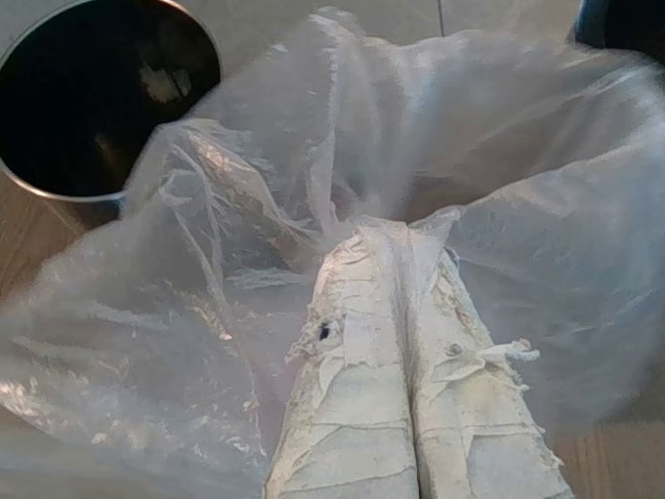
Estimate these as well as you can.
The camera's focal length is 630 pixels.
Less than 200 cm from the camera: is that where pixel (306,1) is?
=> yes
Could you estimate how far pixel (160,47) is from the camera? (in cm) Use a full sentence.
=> Pixel (160,47) sits 58.1 cm from the camera.
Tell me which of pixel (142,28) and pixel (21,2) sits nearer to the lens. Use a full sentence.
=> Out of pixel (142,28) and pixel (21,2), closest to the camera is pixel (142,28).
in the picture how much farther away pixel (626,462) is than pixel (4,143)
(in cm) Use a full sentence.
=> The distance from the camera to pixel (626,462) minus the distance to pixel (4,143) comes out to 14.2 cm.
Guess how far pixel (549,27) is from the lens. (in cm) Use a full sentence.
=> The z-distance from the camera to pixel (549,27) is 88.4 cm.
